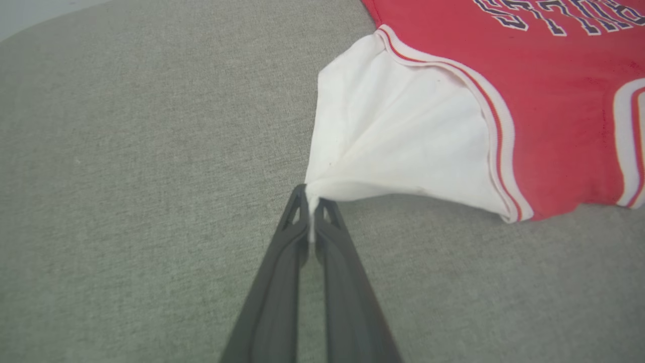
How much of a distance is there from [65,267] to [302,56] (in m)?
0.20

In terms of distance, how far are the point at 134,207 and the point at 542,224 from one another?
0.23m

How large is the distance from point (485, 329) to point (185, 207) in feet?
0.55

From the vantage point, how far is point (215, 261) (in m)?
0.12

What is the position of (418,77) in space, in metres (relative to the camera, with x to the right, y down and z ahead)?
(0.068, -0.066, 0.167)

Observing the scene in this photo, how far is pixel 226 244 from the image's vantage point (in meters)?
0.13

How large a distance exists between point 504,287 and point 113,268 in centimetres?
20.2

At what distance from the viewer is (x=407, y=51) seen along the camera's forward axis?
18.2 centimetres

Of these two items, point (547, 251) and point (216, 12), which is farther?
point (216, 12)

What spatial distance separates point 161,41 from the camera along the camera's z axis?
8.43 inches

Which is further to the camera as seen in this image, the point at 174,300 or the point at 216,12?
the point at 216,12

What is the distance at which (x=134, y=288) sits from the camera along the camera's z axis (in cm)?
12.1

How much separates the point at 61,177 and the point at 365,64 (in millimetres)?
214

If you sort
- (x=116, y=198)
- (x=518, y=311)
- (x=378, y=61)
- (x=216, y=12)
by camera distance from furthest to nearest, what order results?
(x=216, y=12) → (x=378, y=61) → (x=116, y=198) → (x=518, y=311)

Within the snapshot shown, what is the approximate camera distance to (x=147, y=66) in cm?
19.6

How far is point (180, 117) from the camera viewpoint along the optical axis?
0.17 metres

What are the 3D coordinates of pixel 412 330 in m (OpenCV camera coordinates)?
(0.044, 0.074, 0.113)

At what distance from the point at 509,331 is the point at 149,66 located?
0.29 meters

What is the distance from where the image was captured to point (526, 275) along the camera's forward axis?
122mm

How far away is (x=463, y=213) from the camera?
5.28 inches

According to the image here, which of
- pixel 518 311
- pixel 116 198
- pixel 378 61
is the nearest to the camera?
pixel 518 311

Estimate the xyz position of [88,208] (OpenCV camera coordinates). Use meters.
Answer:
(-0.136, 0.021, 0.140)
